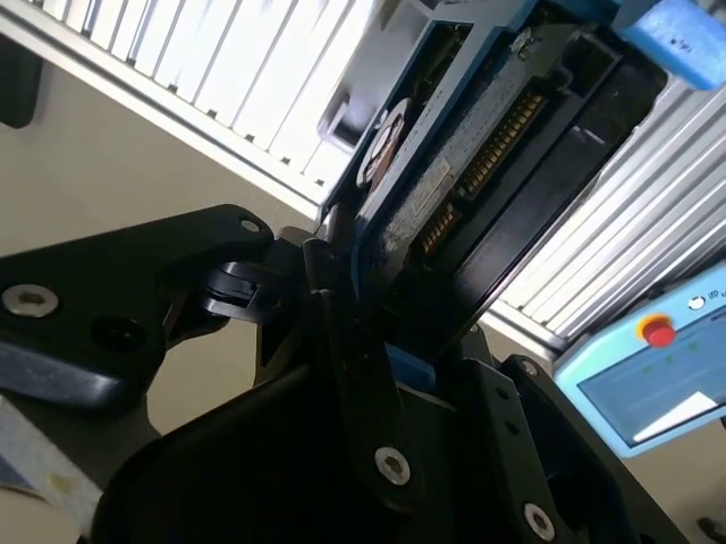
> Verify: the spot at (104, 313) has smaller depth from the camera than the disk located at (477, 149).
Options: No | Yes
Yes
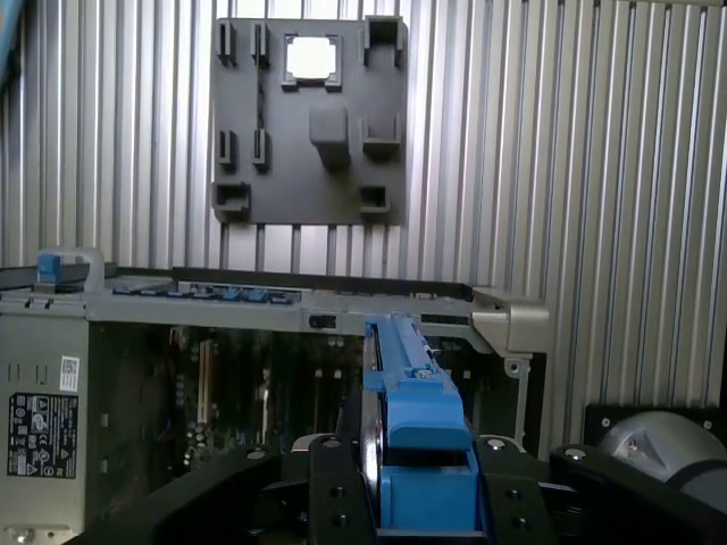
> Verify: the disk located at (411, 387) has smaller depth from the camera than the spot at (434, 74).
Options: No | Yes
Yes
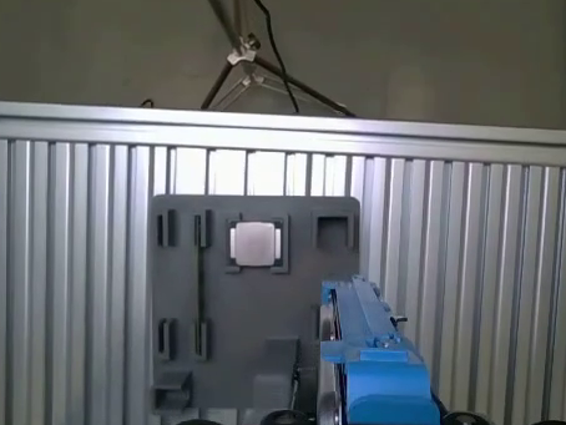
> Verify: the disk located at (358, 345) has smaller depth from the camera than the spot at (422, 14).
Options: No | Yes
Yes
